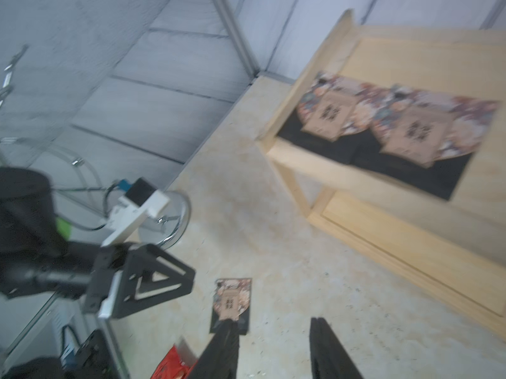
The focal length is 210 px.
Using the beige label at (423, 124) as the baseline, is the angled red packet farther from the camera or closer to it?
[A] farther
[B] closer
A
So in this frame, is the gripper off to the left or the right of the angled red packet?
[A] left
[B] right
B
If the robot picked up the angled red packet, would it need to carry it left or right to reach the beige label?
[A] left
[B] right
B
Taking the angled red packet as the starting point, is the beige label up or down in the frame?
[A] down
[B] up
B
